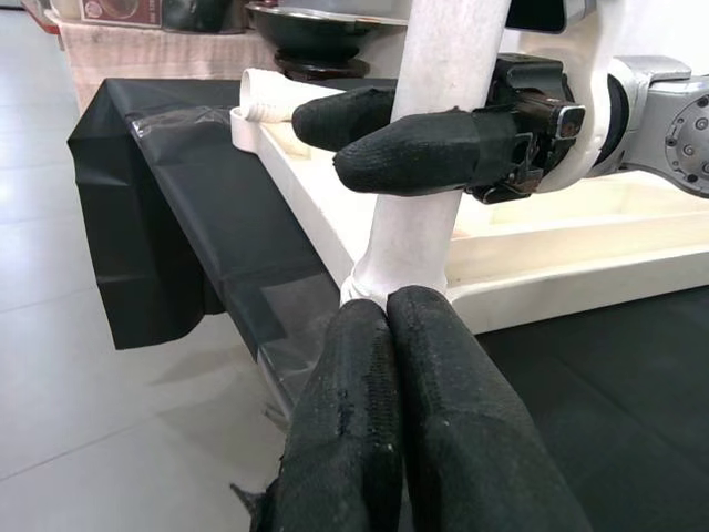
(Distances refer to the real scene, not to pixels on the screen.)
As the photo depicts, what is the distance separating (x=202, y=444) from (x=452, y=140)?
2.824ft

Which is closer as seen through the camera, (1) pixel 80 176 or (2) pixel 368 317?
(2) pixel 368 317

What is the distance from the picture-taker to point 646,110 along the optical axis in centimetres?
21.7

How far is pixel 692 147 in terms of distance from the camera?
20.8 centimetres

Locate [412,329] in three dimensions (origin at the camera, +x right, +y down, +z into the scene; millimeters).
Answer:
(9, 11, 77)

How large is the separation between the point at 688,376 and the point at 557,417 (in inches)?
4.19

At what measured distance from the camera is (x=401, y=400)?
0.223ft

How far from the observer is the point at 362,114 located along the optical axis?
0.193m

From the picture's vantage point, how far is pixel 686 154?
211 mm

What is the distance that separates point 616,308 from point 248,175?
12.92 inches

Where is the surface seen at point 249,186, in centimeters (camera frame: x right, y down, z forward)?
(-10.2, -7.0, 40.4)

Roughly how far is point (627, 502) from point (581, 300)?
0.127 m

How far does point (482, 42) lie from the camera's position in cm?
15.6

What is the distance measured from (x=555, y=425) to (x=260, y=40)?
1246mm

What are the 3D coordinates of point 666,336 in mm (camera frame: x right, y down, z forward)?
(207, 50, 305)

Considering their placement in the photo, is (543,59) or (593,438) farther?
(593,438)

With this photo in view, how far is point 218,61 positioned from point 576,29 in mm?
1171

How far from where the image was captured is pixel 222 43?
1147mm

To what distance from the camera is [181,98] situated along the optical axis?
56.8 centimetres

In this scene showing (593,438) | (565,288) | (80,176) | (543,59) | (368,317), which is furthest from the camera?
(80,176)

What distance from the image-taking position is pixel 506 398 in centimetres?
6.3

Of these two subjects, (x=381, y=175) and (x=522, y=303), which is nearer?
(x=381, y=175)

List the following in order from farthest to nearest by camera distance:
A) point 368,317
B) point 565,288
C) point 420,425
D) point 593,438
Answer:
point 565,288 → point 593,438 → point 368,317 → point 420,425
